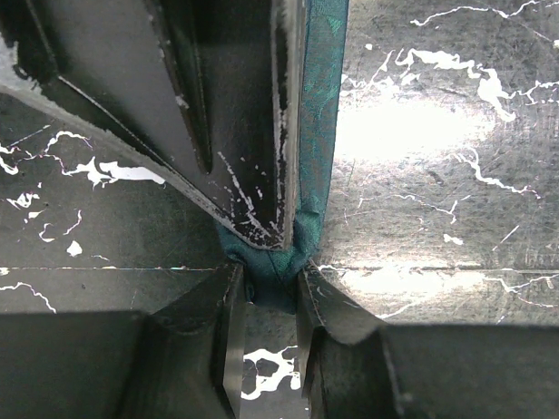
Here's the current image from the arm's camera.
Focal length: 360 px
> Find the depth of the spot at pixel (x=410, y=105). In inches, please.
5.7 inches
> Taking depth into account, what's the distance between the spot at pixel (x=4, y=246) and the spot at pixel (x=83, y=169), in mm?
53 millimetres
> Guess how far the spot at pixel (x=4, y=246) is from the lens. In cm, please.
15.7 centimetres
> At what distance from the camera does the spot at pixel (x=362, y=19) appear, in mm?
139 millimetres
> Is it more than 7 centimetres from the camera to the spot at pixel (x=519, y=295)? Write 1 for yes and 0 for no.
1
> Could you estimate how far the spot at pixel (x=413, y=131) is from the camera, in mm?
145 millimetres
